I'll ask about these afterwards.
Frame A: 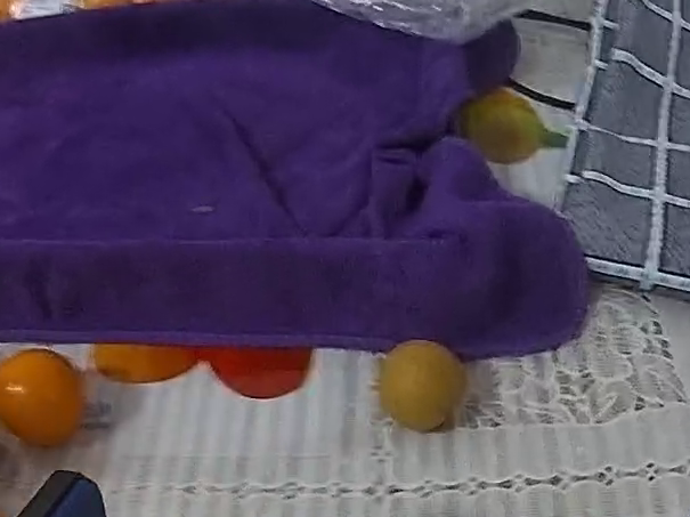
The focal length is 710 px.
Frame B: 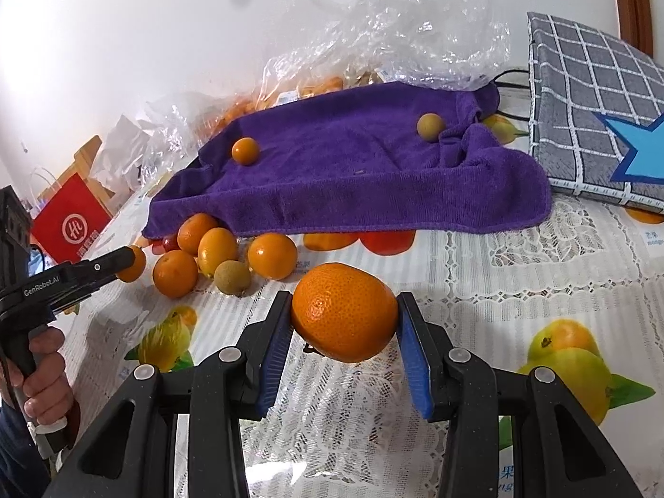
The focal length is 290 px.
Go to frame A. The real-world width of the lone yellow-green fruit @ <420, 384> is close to twenty-seven millimetres.
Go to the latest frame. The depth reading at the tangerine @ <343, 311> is ninety-nine millimetres.
